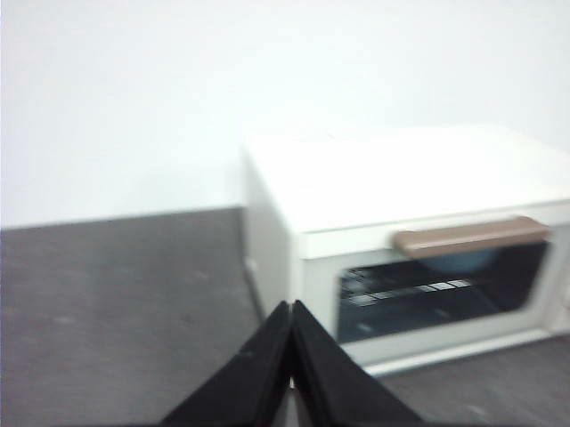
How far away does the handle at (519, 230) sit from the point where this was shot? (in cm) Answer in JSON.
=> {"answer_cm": 33.3}
